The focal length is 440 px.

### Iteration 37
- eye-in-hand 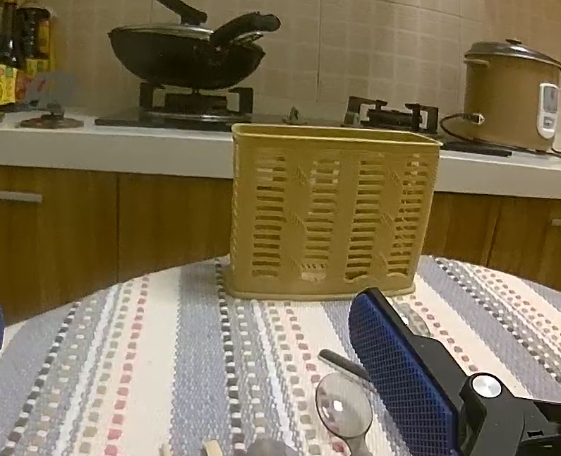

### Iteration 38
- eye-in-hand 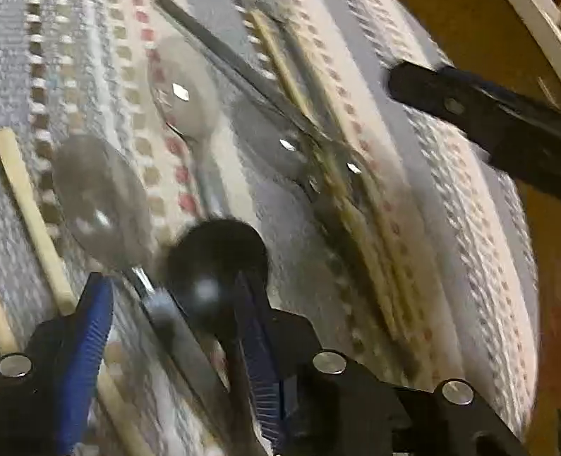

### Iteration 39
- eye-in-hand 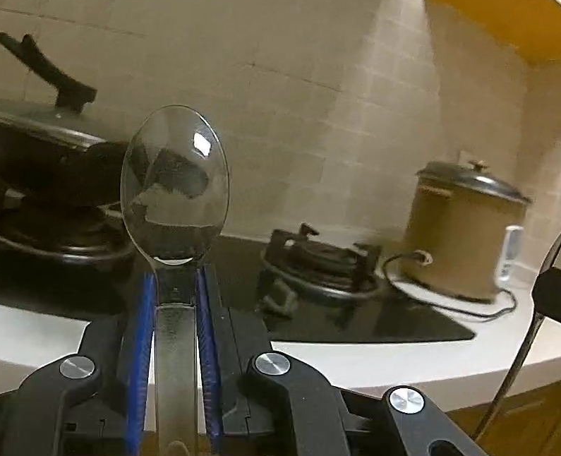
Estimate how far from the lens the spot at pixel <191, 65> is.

Maybe 825 millimetres.

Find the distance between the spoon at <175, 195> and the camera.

About 123 millimetres from the camera.

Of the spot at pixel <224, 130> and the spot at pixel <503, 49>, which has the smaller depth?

It looks like the spot at pixel <224, 130> is nearer.

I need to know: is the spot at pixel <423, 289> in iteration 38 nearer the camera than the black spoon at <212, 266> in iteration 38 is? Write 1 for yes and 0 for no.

0

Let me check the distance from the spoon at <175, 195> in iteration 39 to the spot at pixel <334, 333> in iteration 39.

The distance is about 412 millimetres.

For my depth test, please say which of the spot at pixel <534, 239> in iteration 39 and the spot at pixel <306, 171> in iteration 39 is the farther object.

Looks like the spot at pixel <534, 239> in iteration 39.

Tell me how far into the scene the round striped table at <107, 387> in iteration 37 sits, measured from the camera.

It's roughly 252 millimetres from the lens.

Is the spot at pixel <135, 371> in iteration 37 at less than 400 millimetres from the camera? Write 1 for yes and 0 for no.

1

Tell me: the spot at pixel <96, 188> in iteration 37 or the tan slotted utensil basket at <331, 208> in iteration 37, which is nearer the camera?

The tan slotted utensil basket at <331, 208> in iteration 37 is in front.

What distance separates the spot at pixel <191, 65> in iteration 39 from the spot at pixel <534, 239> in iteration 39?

~1148 millimetres

